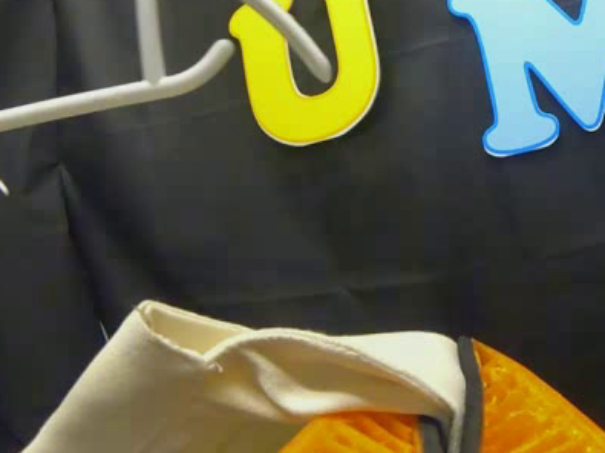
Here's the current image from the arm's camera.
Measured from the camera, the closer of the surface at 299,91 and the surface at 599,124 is the surface at 599,124.
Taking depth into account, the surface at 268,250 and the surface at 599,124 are 55.2cm apart.
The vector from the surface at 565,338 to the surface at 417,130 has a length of 43.0cm.
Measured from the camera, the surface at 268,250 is 80.3cm away.
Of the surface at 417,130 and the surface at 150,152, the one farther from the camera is the surface at 150,152.
